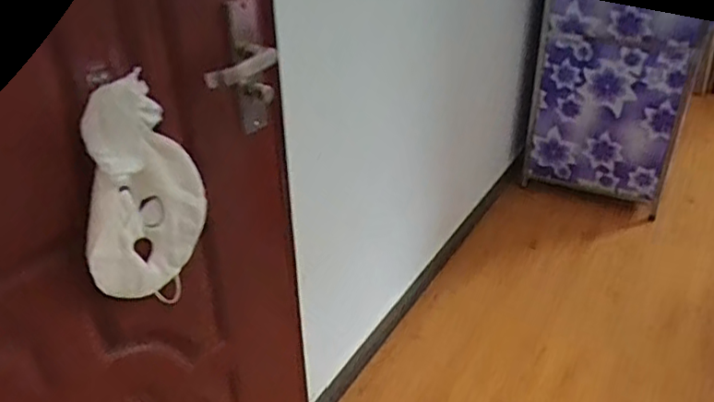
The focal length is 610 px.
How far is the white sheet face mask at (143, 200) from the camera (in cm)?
78.6
